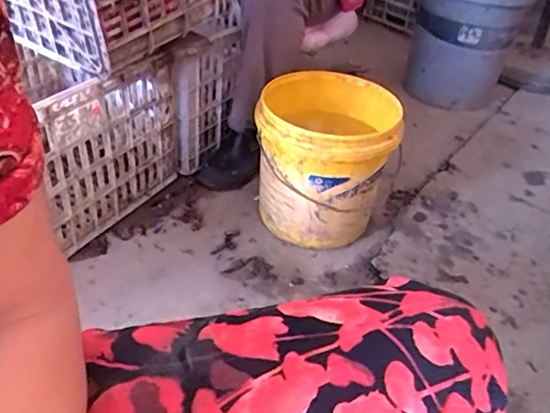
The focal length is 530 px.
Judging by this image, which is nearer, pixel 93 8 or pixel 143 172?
pixel 93 8

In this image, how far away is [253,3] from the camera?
1.041m

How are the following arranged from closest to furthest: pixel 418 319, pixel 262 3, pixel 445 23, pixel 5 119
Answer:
pixel 5 119, pixel 418 319, pixel 262 3, pixel 445 23

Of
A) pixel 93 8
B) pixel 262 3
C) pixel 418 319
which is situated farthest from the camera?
pixel 262 3

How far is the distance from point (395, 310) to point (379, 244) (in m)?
0.780

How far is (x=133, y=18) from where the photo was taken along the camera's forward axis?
85.5cm

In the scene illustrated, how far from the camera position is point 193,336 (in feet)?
0.979

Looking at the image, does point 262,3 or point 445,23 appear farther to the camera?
point 445,23

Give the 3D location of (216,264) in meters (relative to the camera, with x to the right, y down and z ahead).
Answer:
(-0.109, 0.109, 0.983)

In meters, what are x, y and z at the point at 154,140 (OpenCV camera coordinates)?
(-0.252, -0.138, 1.102)

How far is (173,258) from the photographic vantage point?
997 mm

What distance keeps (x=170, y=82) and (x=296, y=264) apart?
447mm

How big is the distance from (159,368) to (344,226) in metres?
0.732

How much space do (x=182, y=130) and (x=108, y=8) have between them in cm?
37.2

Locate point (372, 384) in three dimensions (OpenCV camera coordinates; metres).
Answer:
(0.049, 0.090, 0.266)

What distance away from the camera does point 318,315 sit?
0.969 ft

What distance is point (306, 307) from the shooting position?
301 mm

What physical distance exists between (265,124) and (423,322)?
0.710 meters

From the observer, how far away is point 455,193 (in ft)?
3.943

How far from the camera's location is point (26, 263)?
0.829 feet

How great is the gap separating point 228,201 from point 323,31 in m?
0.540

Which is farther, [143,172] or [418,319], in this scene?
[143,172]

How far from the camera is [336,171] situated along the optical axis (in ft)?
3.034
